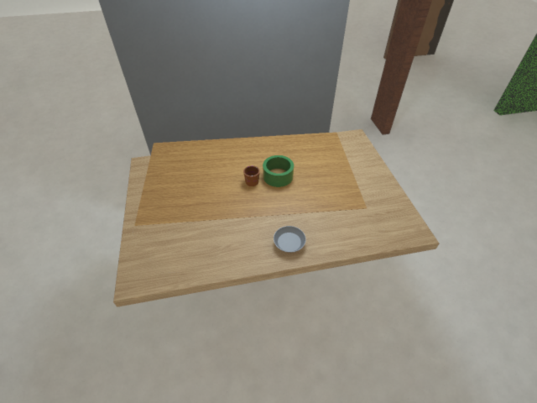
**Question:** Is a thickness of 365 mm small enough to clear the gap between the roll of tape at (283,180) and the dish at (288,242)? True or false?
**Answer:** false

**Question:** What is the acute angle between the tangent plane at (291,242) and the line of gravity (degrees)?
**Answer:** 90°

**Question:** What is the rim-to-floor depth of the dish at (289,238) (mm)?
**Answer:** 15 mm

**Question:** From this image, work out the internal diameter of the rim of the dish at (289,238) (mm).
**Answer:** 82 mm

